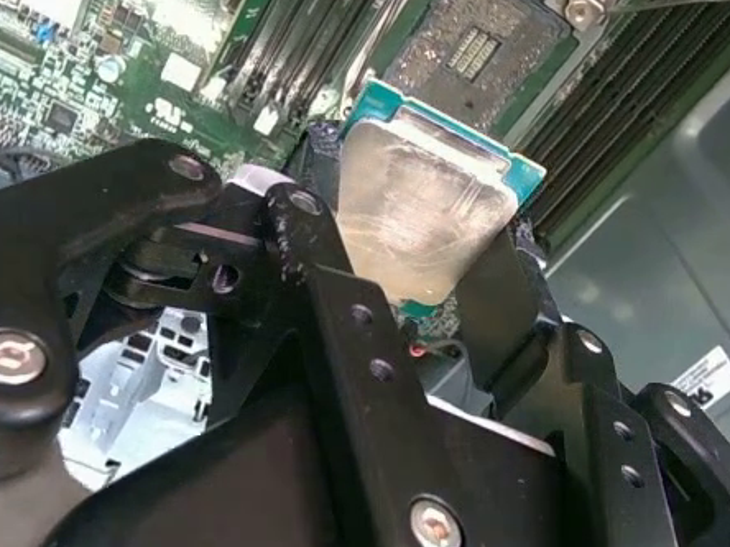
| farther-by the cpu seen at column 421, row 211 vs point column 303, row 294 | 57 millimeters. |
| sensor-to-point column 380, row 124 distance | 134 millimeters. |
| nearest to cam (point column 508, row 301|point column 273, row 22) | Point column 508, row 301. |
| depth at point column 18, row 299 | 67 millimeters. |
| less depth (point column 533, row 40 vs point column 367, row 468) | Point column 367, row 468. |
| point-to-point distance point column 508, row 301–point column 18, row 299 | 95 millimeters. |
